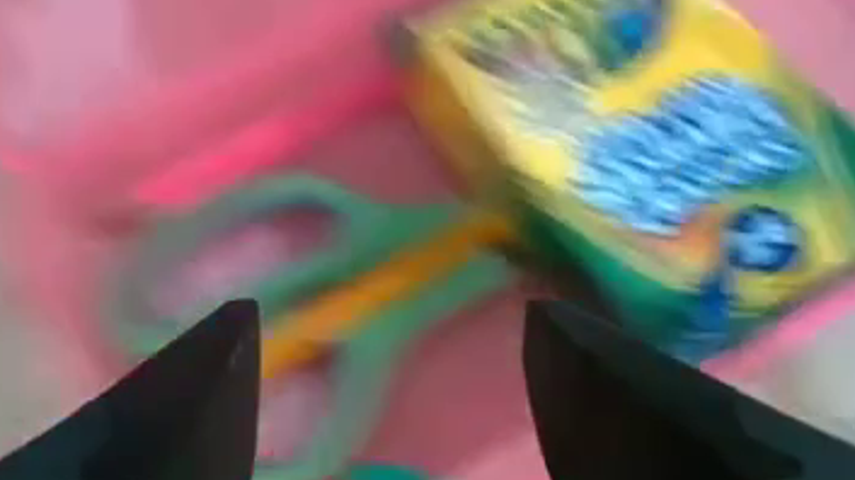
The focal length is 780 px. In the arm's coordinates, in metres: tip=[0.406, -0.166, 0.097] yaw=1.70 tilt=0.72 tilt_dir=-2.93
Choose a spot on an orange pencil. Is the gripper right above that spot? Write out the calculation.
Orange pencil: at (383, 284)
Spot straight below the gripper: (396, 397)
Error right in the image ≈ -0.002 m
Error up in the image ≈ 0.028 m
Image right, in the arm's axes = (cos(yaw), sin(yaw)) = (cos(1.70), sin(1.70)) = (-0.129, 0.992)
Image up, in the arm's axes = (-sin(yaw), cos(yaw)) = (-0.992, -0.129)
Move = error right × image right + error up × image up = -0.002 × (-0.129, 0.992) + 0.028 × (-0.992, -0.129) = (-0.028, -0.006) m
Goal = tip + move = (0.406, -0.166) + (-0.028, -0.006) = (0.378, -0.172) m
Distance to move = √((-0.028)² + (-0.006)²) = 0.029 m
Lined up (within 0.02 m)? 0.029 ≥ 0.02, so no
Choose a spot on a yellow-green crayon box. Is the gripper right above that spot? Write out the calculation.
Yellow-green crayon box: at (664, 173)
Spot straight below the gripper: (396, 397)
Error right in the image ≈ 0.060 m
Error up in the image ≈ 0.043 m
Image right, in the arm's axes = (cos(yaw), sin(yaw)) = (cos(1.70), sin(1.70)) = (-0.129, 0.992)
Image up, in the arm's axes = (-sin(yaw), cos(yaw)) = (-0.992, -0.129)
Move = error right × image right + error up × image up = 0.060 × (-0.129, 0.992) + 0.043 × (-0.992, -0.129) = (-0.050, 0.054) m
Goal = tip + move = (0.406, -0.166) + (-0.050, 0.054) = (0.356, -0.112) m
Distance to move = √((-0.050)² + 0.054²) = 0.074 m
Lined up (within 0.02 m)? 0.074 ≥ 0.02, so no
